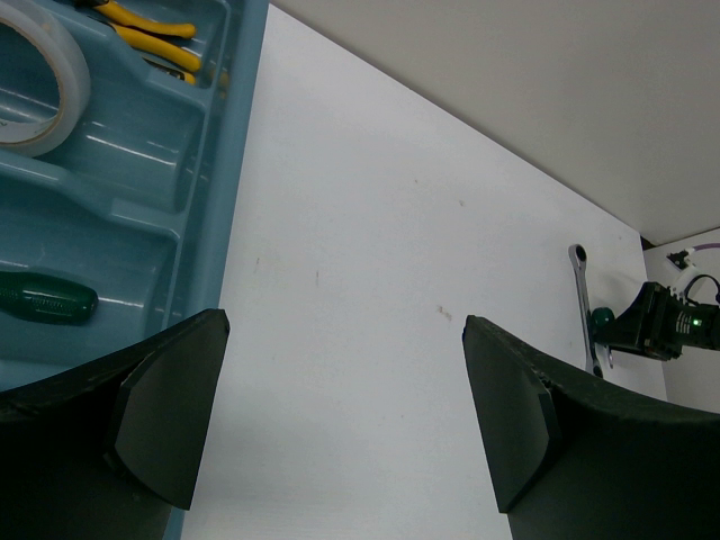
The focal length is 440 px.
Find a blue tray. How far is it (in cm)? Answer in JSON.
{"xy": [120, 213], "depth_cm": 30.9}
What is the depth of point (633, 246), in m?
0.885
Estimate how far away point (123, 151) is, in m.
0.365
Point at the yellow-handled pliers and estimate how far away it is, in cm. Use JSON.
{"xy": [136, 28], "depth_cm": 39.4}
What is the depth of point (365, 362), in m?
0.452
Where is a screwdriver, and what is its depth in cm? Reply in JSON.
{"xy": [34, 297], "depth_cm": 28.7}
